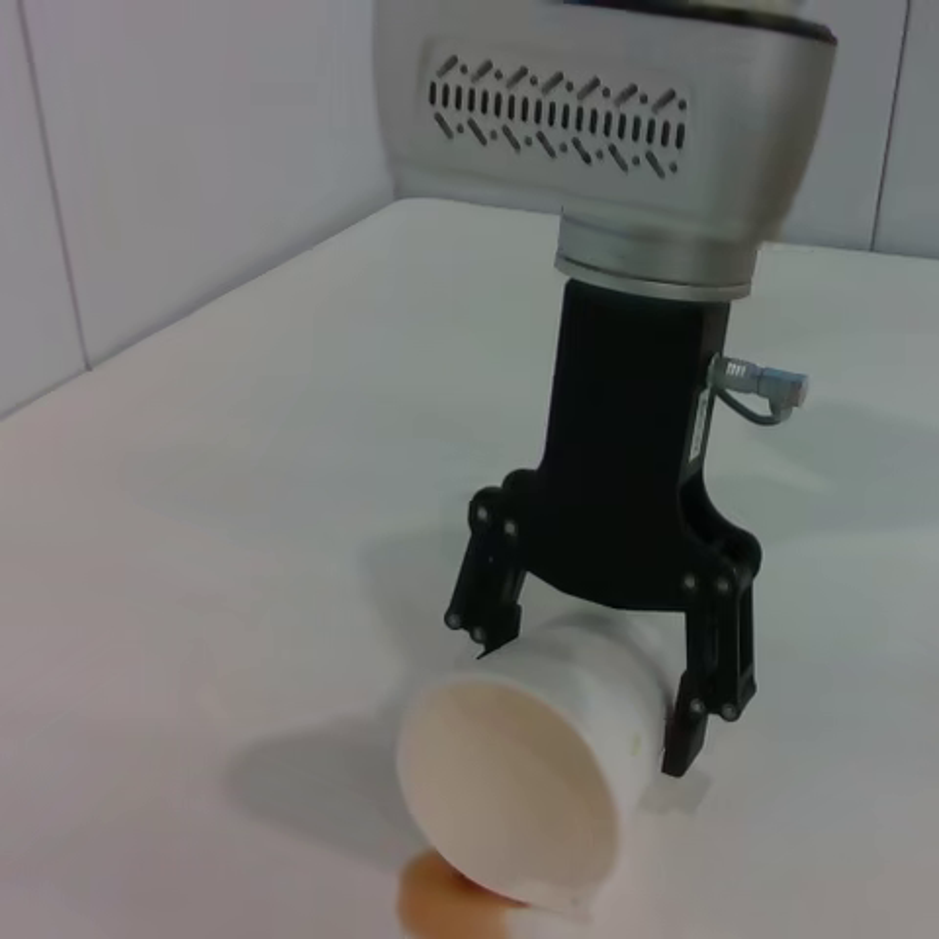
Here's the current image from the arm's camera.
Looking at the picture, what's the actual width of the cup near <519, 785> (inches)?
2.5

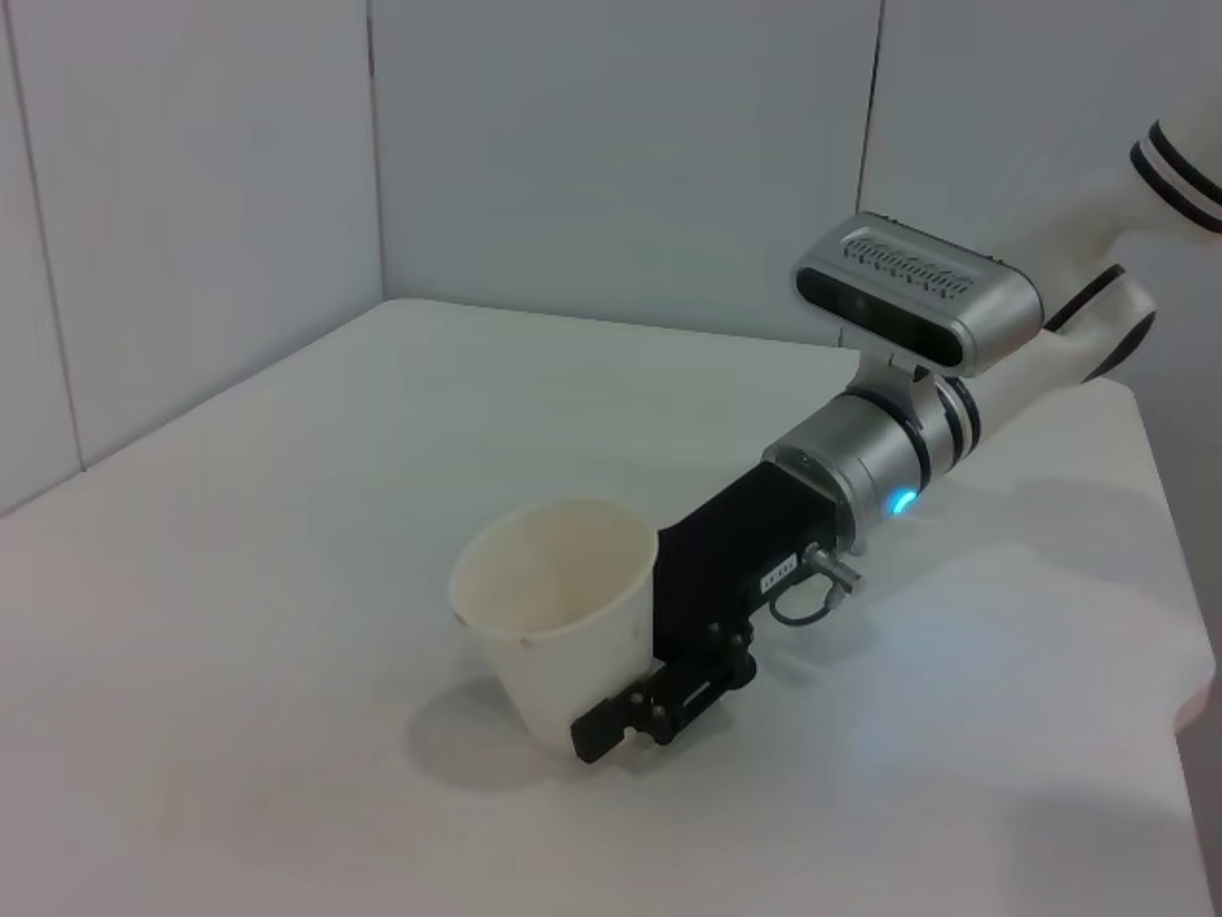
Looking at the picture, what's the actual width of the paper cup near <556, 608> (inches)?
2.7

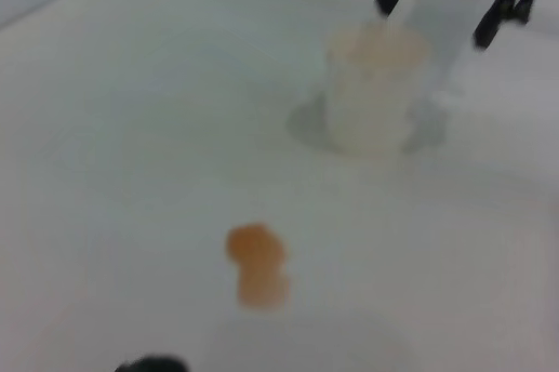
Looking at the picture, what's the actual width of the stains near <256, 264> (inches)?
1.2

